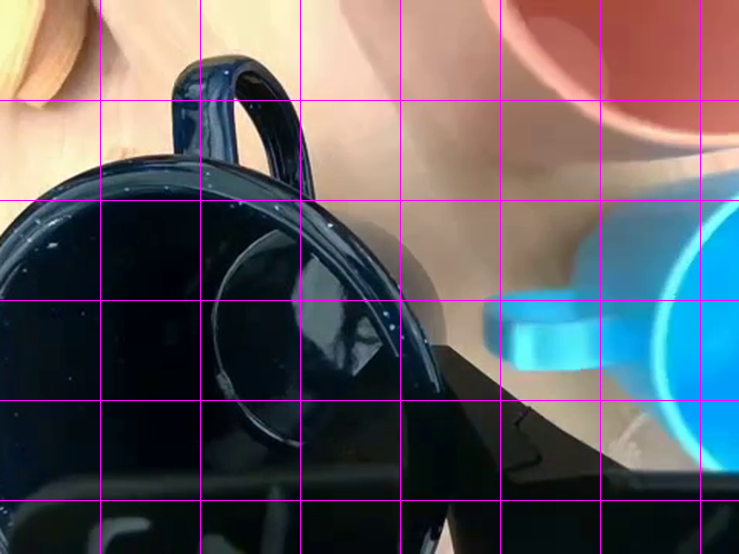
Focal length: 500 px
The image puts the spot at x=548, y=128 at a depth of 3.6 inches.
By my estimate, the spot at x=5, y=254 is 3.6 inches from the camera.
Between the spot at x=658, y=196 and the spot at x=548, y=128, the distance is 4.0 inches.
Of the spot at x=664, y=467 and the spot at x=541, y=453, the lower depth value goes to the spot at x=541, y=453.
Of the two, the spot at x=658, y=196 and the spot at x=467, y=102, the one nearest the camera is the spot at x=658, y=196.
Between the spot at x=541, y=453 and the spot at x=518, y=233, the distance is 6.1 inches.
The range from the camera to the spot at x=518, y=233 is 8.1 inches.
